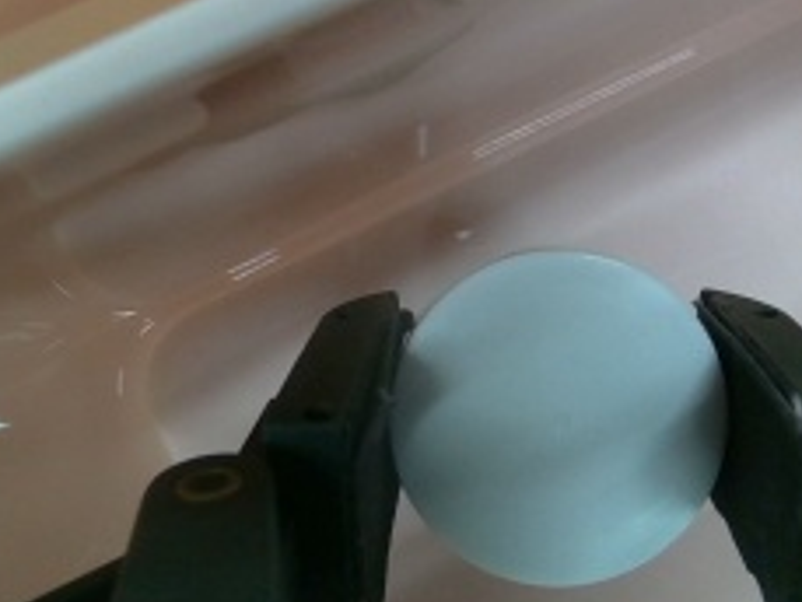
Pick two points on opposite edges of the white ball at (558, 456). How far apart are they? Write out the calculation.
True span ≈ 3.9 cm
Edge pixels: (558, 253), (558, 586)
Apparent span = 586 - 253 = 333 px
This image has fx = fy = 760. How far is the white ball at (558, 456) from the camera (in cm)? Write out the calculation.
Distance = focal length * true span / apparent span = 760 * 3.9 / 333 = 8.9 cm
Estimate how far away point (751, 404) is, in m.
0.084
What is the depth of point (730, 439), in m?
0.090
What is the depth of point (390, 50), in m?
0.157
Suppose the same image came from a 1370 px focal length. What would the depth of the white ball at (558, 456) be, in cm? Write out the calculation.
Distance = focal length * true span / apparent span = 1370 * 3.9 / 333 = 16.0 cm
